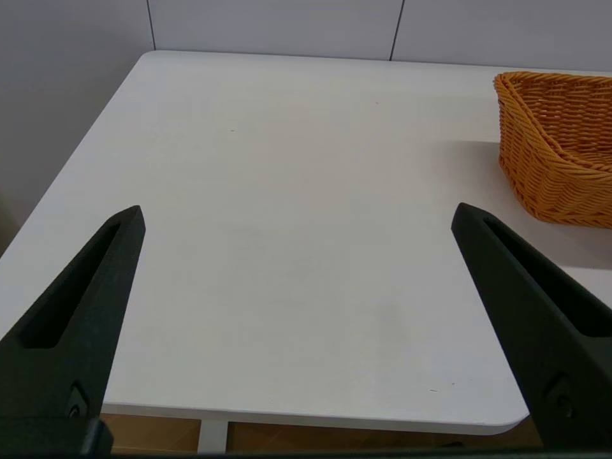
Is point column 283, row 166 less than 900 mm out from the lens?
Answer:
Yes.
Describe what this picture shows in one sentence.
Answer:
A mostly bare white table with a brown woven basket at its right edge, seen between two dark gripper fingers, with a grey panelled surface behind.
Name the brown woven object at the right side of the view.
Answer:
It's a wicker basket.
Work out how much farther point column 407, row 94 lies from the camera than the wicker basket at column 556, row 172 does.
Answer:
Approx. 257 mm.
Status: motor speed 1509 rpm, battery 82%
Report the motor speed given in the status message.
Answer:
1509 rpm
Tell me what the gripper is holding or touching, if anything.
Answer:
The gripper isn't holding anything.
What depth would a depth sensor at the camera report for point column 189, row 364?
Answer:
Approx. 280 mm.
